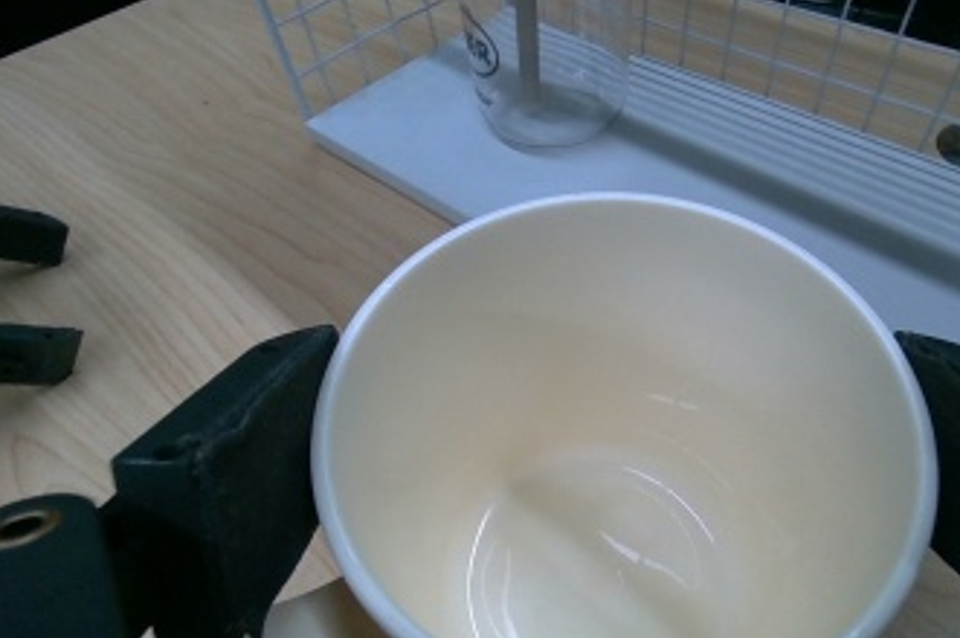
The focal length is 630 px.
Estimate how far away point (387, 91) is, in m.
0.337
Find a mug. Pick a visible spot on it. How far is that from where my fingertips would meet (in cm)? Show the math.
Where the fingertips would meet: pixel (608, 387), depth ≈ 11.2 cm
Mug: pixel (625, 450), depth ≈ 14.9 cm
Forward = object depth − fingertip depth = 14.9 − 11.2 = 3.7 cm
Right of the fingertips ≈ 0.7 cm
Down from the fingertips ≈ 1.8 cm
Total distance = √(forward² + right² + down²) = √(3.7² + 0.7² + 1.8²) = 4.2 cm
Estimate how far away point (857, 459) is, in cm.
9.3
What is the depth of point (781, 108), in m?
0.302
